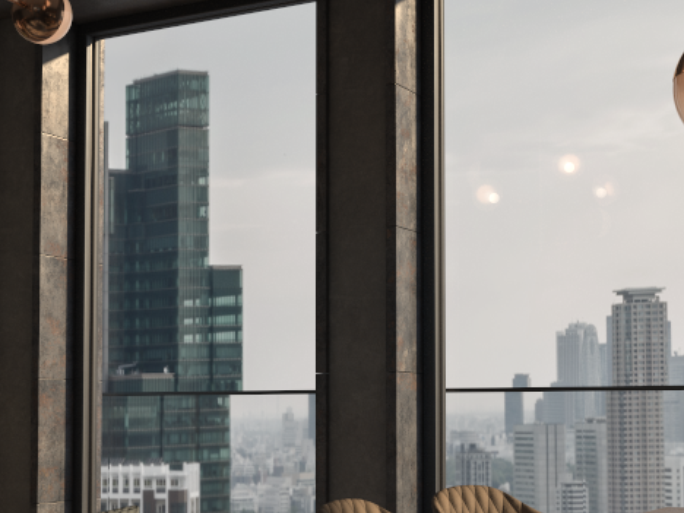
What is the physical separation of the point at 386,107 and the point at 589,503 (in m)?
1.83

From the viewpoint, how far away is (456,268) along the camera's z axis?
553 cm

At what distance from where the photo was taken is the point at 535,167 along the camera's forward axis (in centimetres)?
542

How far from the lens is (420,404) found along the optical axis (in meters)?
5.47

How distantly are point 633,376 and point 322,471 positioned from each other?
134 centimetres

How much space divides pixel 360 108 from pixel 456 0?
0.65m

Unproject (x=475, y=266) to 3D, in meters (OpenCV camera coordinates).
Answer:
(0.57, 0.05, 5.49)

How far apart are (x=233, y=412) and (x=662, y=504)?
6.68ft

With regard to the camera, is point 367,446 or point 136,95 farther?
point 136,95

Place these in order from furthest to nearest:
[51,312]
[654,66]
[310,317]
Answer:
[51,312] → [310,317] → [654,66]

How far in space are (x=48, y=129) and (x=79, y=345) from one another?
1.07m

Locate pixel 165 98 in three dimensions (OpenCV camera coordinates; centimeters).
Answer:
(-86, -76, 637)

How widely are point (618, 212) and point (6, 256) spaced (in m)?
3.02

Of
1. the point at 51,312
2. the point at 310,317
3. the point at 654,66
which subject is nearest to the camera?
the point at 654,66

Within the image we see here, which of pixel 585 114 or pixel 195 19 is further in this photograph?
pixel 195 19

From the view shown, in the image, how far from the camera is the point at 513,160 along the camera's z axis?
5.47 metres

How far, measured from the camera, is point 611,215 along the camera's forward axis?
5.24m

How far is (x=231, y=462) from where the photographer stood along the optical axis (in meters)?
5.96

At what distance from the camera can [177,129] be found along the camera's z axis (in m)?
6.32

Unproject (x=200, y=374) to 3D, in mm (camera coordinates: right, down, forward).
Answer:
(-669, 563, 6098)

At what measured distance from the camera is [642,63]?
525 centimetres

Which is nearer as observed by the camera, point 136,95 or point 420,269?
point 420,269

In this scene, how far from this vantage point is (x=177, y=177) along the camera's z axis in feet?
20.6
